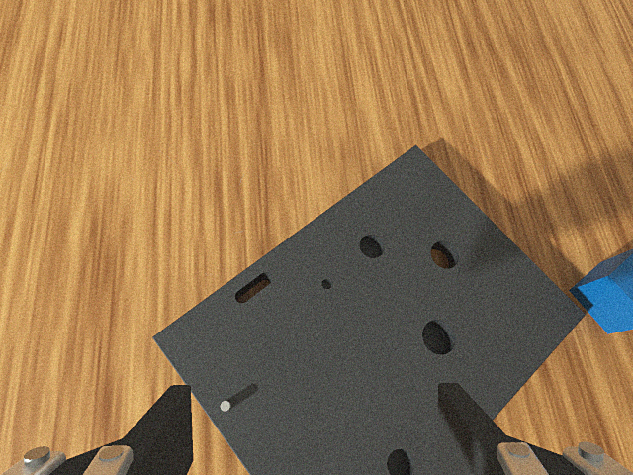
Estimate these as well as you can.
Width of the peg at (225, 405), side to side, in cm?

about 0.5 cm

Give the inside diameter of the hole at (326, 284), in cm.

about 0.6 cm

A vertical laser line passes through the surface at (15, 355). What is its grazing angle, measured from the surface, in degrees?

about 90°

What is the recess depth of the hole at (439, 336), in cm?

about 1.3 cm

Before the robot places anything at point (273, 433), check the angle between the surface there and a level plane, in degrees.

about 0°

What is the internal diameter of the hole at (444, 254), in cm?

about 1.7 cm

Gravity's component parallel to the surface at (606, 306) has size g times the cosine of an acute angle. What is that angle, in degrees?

about 0°

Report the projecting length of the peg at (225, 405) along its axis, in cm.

about 0.8 cm

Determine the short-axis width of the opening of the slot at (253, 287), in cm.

about 0.7 cm

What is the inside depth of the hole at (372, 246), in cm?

about 0.9 cm

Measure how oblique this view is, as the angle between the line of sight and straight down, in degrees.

about 23°

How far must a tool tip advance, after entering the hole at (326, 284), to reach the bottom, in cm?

about 0.4 cm

